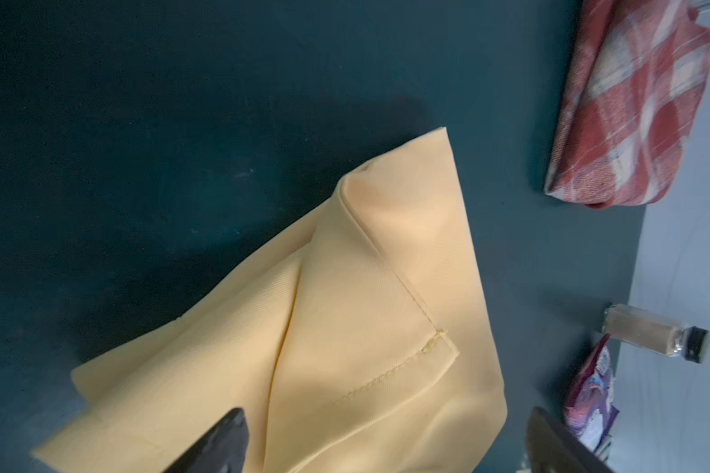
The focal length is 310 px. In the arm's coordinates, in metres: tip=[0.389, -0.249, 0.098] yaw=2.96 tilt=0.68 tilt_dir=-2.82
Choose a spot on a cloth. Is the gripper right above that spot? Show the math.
Cloth: pixel (340, 337)
Where the gripper would land: (307, 355)
Offset right in the picture ≈ 0.015 m
Offset up in the picture ≈ 0.007 m
Picture right, in the arm's axes = (cos(yaw), sin(yaw)) = (cos(2.96), sin(2.96)) = (-0.984, 0.181)
Picture up, in the arm's axes = (-sin(yaw), cos(yaw)) = (-0.181, -0.984)
Move = offset right * picture right + offset up * picture up = 0.015 * (-0.984, 0.181) + 0.007 * (-0.181, -0.984) = (-0.016, -0.004) m
Target = tip + move = (0.389, -0.249) + (-0.016, -0.004) = (0.373, -0.253) m
Length of the move = sqrt((-0.016)^2 + (-0.004)^2) = 0.016 m
Lined up (within 0.02 m)? 0.016 < 0.02, so yes
